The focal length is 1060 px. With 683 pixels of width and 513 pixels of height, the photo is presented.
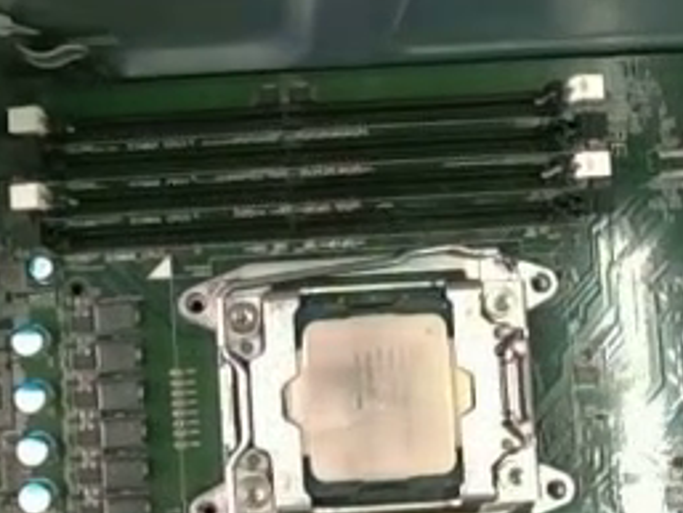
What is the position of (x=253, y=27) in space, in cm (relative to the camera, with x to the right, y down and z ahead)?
(-2.2, -5.7, 26.5)

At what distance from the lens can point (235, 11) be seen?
0.827ft

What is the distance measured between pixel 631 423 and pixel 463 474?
1.94 inches

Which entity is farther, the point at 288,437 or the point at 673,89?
the point at 673,89

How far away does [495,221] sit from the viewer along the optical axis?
0.29 m

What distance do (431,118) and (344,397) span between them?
0.08 meters

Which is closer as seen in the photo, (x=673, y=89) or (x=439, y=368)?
(x=439, y=368)

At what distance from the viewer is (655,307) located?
0.29 meters

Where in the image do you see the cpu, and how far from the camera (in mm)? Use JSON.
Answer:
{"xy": [378, 400], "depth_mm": 278}

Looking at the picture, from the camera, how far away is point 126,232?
284 mm

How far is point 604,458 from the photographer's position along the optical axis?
289 millimetres

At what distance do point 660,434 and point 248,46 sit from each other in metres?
0.15

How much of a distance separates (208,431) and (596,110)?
0.439ft

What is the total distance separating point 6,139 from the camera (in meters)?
0.28

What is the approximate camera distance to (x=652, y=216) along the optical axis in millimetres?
298

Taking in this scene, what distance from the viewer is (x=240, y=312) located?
0.919 feet

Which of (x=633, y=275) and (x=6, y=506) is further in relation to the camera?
(x=633, y=275)

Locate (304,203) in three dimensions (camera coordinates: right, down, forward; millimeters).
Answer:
(-10, -14, 289)
